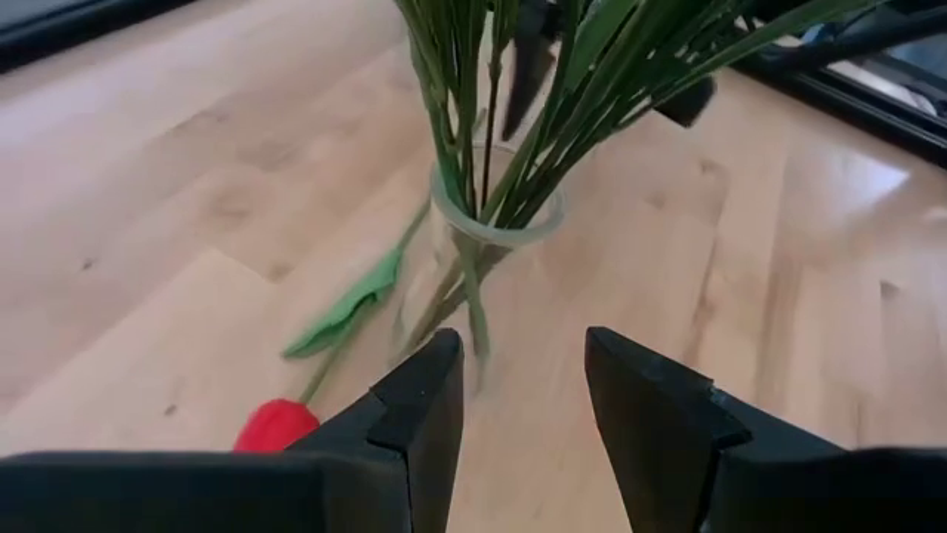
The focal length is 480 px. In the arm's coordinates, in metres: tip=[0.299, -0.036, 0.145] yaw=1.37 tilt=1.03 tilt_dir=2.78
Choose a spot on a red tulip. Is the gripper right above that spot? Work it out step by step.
Red tulip: pixel (281, 422)
Where the gripper would land: (416, 502)
Gap right in the picture ≈ -0.066 m
Gap up in the picture ≈ 0.025 m
Picture right, in the arm's axes = (cos(yaw), sin(yaw)) = (cos(1.37), sin(1.37)) = (0.199, 0.980)
Picture up, in the arm's axes = (-sin(yaw), cos(yaw)) = (-0.980, 0.199)
Move = gap right × picture right + gap up × picture up = -0.066 × (0.199, 0.980) + 0.025 × (-0.980, 0.199) = (-0.038, -0.060) m
Goal = tip + move = (0.299, -0.036) + (-0.038, -0.060) = (0.261, -0.096) m
Length of the move = √((-0.038)² + (-0.060)²) = 0.071 m
Lined up (within 0.02 m)? 0.071 ≥ 0.02, so no
